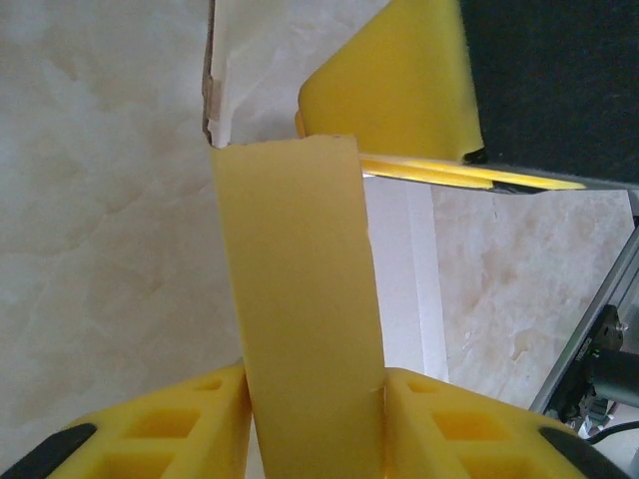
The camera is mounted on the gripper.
Seen from the camera, pixel 293,144 lies at a depth of 7.5 cm.
From pixel 453,421 to pixel 584,353 it is 53.5 cm.
Pixel 465,221 has a depth from the camera of 35.7 cm.
Between pixel 584,353 and pixel 294,319, the one more in the foreground is pixel 294,319.
Pixel 601,366 is more remote from the camera than pixel 449,129 by 40.8 cm.
The distance from the camera to pixel 453,421 comes out to 7.1 cm.
